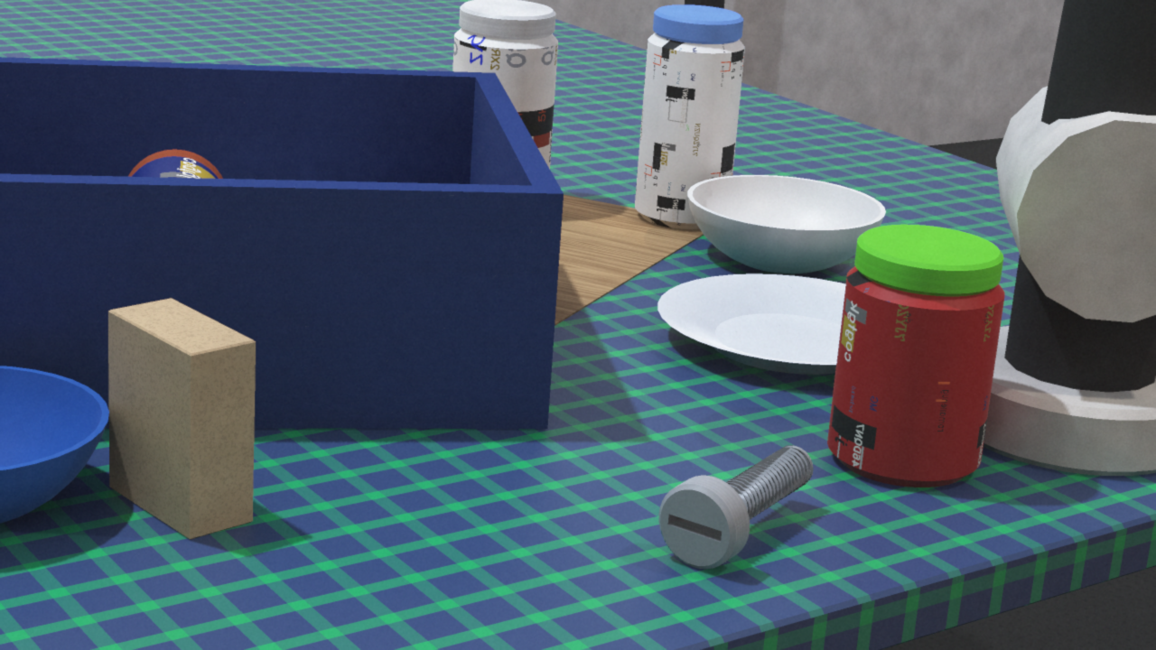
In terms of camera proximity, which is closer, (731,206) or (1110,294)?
(1110,294)

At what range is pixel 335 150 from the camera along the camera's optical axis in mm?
1191

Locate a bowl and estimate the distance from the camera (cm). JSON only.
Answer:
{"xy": [784, 211], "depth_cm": 134.1}

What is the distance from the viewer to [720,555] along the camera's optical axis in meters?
0.86

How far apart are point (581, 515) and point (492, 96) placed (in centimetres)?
32.2

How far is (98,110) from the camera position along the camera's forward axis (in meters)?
1.16

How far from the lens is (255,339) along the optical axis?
96.2 centimetres

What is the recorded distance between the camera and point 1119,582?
8.092 ft

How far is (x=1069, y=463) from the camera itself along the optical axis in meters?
0.99

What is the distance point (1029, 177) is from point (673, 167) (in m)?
0.40

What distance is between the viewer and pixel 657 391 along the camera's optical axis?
3.491ft

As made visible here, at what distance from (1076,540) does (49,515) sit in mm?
457

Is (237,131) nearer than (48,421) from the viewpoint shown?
No

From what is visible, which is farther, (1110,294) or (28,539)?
(1110,294)

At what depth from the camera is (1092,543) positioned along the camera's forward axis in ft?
3.06

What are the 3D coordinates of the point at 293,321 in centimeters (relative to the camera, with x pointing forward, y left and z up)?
(96.2, 13.4, 0.1)

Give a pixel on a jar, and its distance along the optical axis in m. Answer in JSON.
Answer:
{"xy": [687, 108], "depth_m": 1.316}

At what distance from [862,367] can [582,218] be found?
430 millimetres

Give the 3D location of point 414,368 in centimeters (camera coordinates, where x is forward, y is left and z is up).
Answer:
(98.0, 7.8, -2.1)
